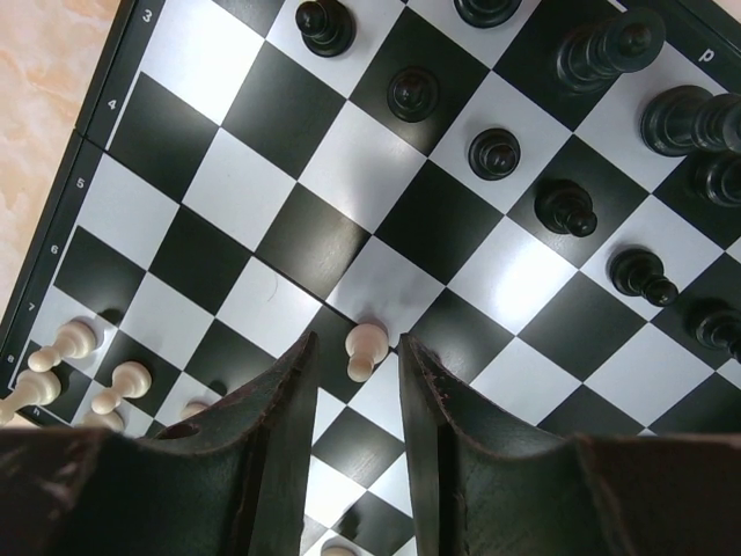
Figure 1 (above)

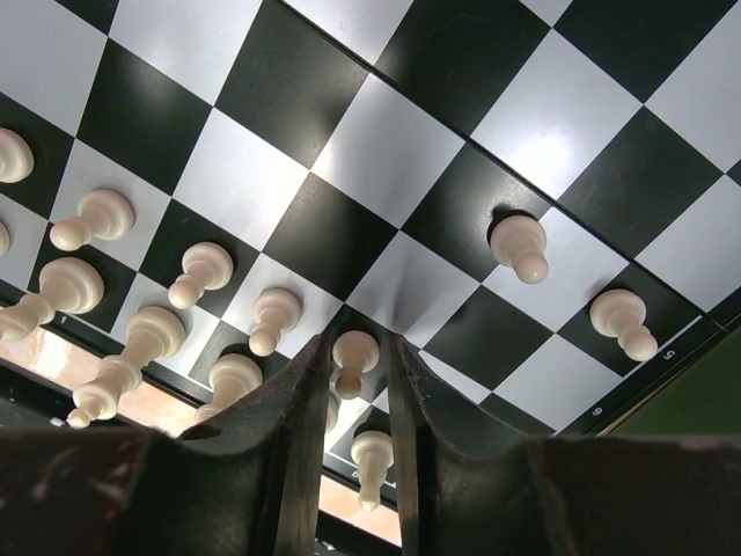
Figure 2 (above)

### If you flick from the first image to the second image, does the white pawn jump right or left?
right

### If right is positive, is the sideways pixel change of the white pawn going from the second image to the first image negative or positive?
negative

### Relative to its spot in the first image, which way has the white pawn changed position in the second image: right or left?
right

